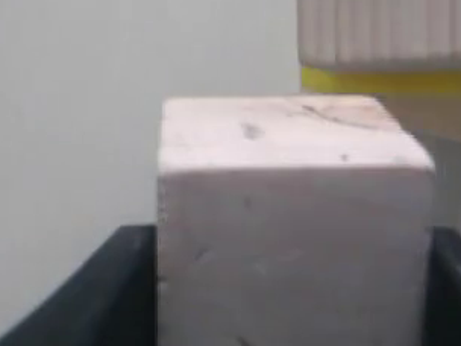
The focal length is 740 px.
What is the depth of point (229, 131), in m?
0.12
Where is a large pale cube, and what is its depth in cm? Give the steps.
Position in the image: (294, 201)
Edges: (158, 254), (426, 254)
Apparent size = 426 - 158 = 268 px
Physical size ≈ 3.9 cm
Distance from the camera = focal length × physical size / apparent size = 740 × 3.9 / 268 = 10.8 cm
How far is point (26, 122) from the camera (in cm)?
42.4
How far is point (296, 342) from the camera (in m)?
0.11
